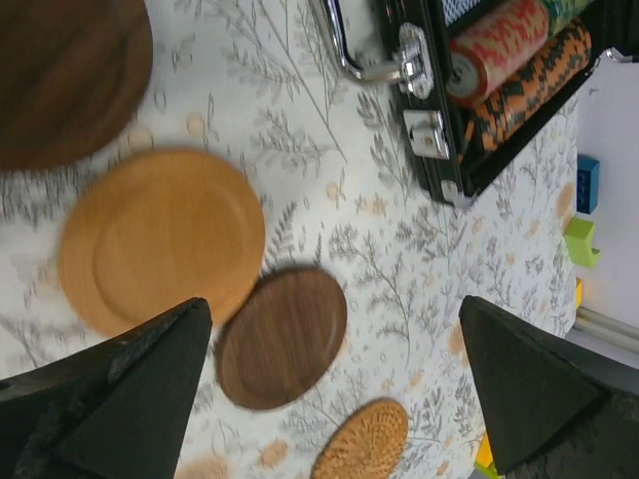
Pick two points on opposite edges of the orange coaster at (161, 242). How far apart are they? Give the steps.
Real size ≈ 8.7 cm
Edges: (59, 253), (263, 228)
Size in pixels = √((263 - 59)² + (253 - 228)²) = 206 px
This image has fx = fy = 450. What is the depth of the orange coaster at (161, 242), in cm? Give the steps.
Distance from the camera = focal length × real size / size in pixels = 450 × 8.7 / 206 = 19.0 cm
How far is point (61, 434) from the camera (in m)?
0.07
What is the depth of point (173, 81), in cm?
17.7
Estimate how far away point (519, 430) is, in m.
0.10
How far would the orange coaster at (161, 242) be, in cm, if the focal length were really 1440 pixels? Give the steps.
Distance from the camera = focal length × real size / size in pixels = 1440 × 8.7 / 206 = 60.8 cm
